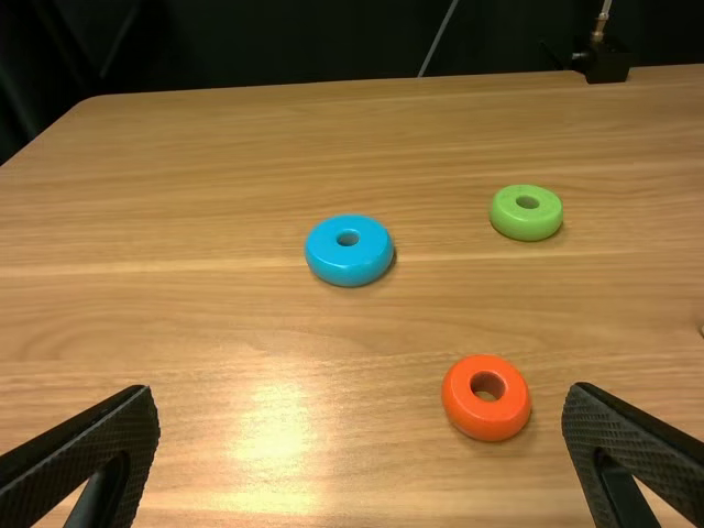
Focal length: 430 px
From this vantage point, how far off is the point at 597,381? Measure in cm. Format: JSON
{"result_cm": 23.0}

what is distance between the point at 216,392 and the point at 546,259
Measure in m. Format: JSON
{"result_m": 0.233}

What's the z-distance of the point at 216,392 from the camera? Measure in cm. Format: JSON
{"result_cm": 24.0}

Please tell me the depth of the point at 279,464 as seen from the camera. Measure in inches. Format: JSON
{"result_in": 8.2}

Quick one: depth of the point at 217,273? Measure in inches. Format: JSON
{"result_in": 12.3}

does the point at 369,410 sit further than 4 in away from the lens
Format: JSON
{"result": true}

